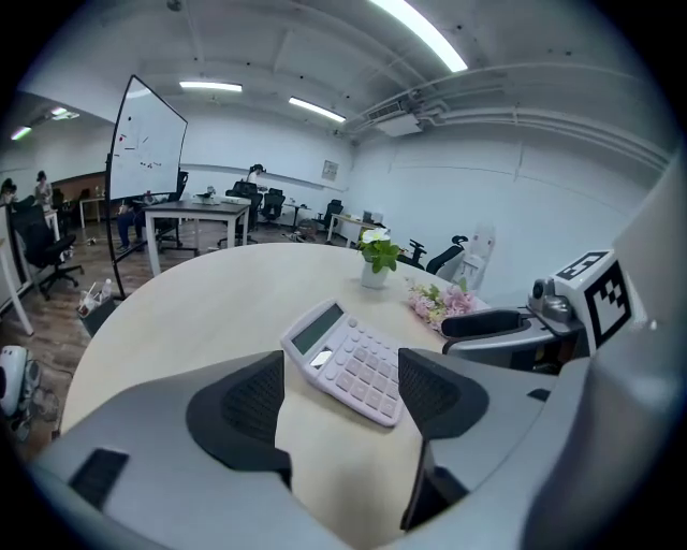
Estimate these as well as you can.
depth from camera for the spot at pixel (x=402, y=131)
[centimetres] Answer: 276.2 cm
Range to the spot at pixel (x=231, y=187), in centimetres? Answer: 338.2 cm
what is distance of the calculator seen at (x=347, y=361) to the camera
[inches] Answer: 6.9 in
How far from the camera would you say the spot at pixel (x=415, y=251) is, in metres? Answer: 2.271 m
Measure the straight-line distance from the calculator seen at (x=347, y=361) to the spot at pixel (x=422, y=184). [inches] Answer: 142.0 in
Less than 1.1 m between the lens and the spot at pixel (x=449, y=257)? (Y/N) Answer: N
